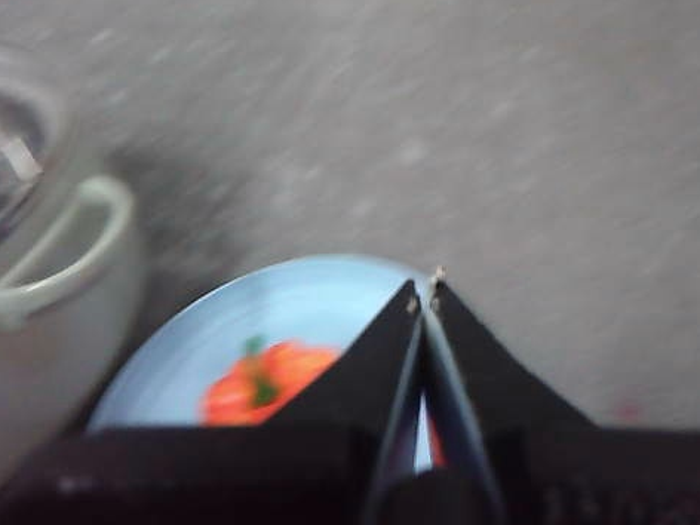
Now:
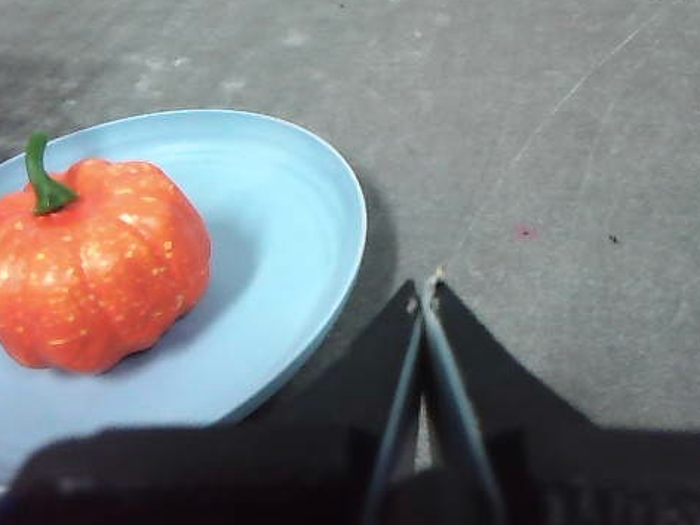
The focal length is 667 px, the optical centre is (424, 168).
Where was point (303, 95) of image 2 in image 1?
[425, 225]
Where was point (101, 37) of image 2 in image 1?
[239, 134]
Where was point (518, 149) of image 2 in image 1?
[621, 313]
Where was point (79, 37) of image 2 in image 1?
[219, 132]
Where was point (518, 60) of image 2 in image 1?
[619, 203]
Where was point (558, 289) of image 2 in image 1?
hidden
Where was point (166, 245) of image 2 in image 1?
hidden
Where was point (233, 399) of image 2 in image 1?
out of view
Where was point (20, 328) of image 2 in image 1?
hidden
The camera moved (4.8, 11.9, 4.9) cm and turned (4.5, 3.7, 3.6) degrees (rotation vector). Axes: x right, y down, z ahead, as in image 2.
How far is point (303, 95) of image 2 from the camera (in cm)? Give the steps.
In image 1: (425, 225)
Lens distortion: small
Corrected for the turn = (425, 225) rotated by (-4.5, -3.7, -3.6) degrees = (387, 280)
Shift in y = 280 - 95 = 185 px
Pixels from centre = 280 - 168 = 112 px
Depth = (focal length × move down - pixels from centre × move ahead) / shift = (667 × 11.9 - 112 × 4.9) / 185 = (7937.3 - 548.8) / 185 = 7388.5 / 185 = 39.9 cm
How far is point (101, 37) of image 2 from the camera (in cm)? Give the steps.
In image 1: (239, 134)
Lens distortion: small
Corrected for the turn = (239, 134) rotated by (-4.5, -3.7, -3.6) degrees = (192, 200)
Shift in y = 200 - 37 = 163 px
Pixels from centre = 200 - 168 = 32 px
Depth = (focal length × move down - pixels from centre × move ahead) / shift = (667 × 11.9 - 32 × 4.9) / 163 = (7937.3 - 156.8) / 163 = 7780.5 / 163 = 47.7 cm
